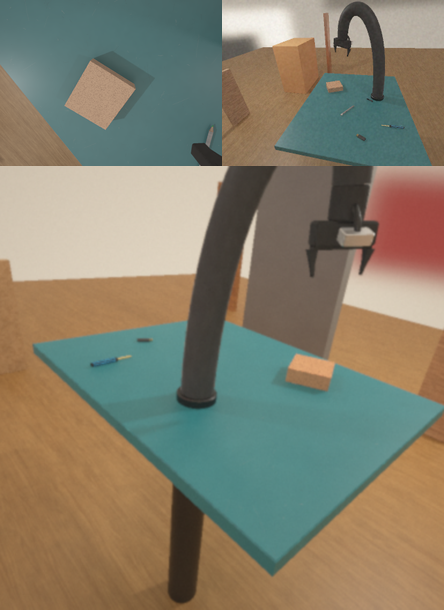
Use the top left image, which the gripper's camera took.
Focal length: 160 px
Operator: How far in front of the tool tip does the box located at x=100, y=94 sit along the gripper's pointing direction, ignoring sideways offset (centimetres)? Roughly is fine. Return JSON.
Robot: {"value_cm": 24}
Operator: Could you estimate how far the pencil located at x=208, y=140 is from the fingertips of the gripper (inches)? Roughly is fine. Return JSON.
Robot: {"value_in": 16}
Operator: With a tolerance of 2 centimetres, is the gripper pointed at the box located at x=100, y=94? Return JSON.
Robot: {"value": false}
